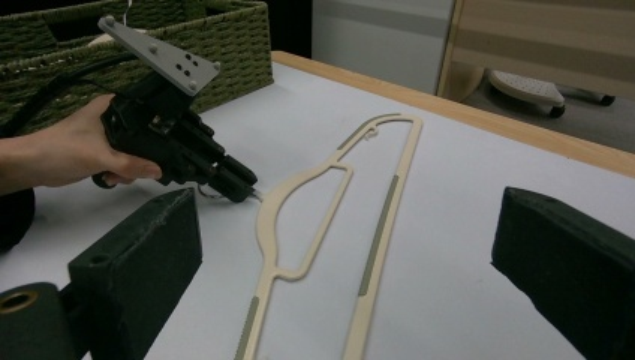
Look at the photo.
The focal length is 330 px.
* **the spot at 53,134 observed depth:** 0.267 meters.
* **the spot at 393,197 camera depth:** 0.320 meters.
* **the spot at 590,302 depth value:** 0.068 meters.
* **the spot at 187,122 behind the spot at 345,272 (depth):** 0.046 meters.
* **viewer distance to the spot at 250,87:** 0.516 meters.
